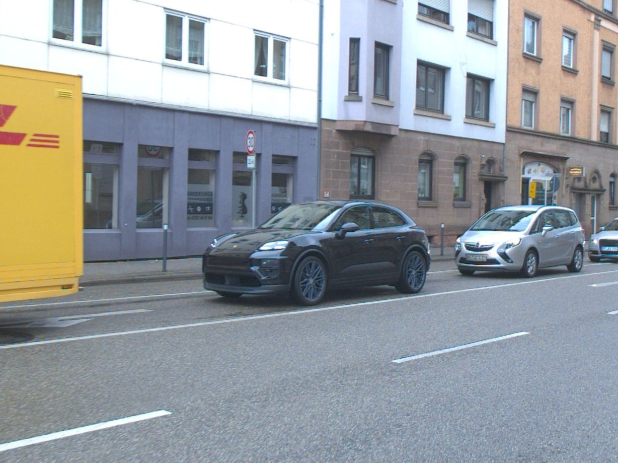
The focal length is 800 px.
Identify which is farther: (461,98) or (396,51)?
(461,98)

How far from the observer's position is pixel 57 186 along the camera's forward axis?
9.12 meters

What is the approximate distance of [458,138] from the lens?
31.4 metres

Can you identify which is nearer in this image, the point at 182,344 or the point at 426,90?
the point at 182,344

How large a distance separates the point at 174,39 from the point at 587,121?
1148 inches

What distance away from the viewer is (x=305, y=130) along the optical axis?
963 inches

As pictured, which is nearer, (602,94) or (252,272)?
(252,272)

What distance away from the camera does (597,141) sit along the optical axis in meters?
41.8

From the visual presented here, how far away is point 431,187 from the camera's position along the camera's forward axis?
1199 inches

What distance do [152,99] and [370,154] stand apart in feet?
31.4

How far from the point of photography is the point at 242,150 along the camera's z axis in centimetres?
2252

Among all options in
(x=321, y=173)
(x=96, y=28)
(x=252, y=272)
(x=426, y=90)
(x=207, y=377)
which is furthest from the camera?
(x=426, y=90)

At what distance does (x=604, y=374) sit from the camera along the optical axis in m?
7.89

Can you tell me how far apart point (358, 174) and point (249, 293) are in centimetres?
1537

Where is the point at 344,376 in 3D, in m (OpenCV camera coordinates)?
(0.32, 1.26, 7.35)

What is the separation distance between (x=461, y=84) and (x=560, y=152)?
966 cm

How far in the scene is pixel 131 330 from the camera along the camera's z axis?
9696 millimetres

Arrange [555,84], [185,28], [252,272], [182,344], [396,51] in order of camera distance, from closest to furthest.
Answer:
1. [182,344]
2. [252,272]
3. [185,28]
4. [396,51]
5. [555,84]

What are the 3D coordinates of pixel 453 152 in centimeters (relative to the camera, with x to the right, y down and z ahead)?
(565, -294, 3113)

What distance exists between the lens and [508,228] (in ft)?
62.9

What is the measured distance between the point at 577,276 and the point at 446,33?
46.6ft

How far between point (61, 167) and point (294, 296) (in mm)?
4340

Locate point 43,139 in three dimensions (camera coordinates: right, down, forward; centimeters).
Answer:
(-295, -98, 895)
